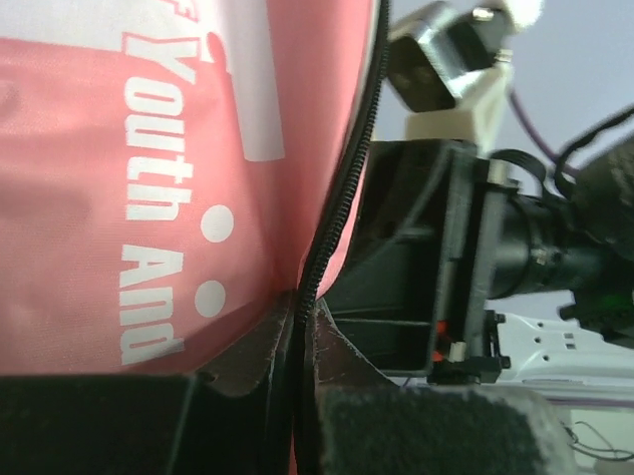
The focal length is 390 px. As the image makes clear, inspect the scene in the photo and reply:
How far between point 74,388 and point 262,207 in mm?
105

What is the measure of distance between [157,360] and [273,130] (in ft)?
0.271

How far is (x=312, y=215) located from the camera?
0.125 metres

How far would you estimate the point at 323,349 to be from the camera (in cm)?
9.1

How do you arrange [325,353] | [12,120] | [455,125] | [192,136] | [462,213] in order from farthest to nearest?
[455,125], [462,213], [192,136], [12,120], [325,353]

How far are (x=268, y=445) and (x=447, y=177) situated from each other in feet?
0.402

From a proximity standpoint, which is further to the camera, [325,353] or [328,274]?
[328,274]

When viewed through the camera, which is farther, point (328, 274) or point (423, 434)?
point (328, 274)

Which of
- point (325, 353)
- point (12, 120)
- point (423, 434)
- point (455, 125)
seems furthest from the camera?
point (455, 125)

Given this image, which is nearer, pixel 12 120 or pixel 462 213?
pixel 12 120

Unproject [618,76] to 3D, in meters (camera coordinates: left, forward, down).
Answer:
(-0.436, 0.553, -0.233)

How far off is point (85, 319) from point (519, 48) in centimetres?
67.6

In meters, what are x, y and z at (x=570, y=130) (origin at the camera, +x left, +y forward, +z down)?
(-0.392, 0.592, -0.165)

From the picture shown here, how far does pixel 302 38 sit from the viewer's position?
13.1 centimetres

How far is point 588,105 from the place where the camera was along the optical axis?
576mm

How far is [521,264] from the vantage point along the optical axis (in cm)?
18.7

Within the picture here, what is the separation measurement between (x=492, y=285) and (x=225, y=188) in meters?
0.134

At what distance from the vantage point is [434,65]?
0.175 metres

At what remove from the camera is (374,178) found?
18.7cm

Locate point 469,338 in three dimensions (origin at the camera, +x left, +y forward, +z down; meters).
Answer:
(-0.067, 0.170, 0.044)

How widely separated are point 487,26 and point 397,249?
10.1 cm

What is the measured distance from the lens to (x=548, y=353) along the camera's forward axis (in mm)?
391

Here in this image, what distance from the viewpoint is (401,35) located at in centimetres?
17.4
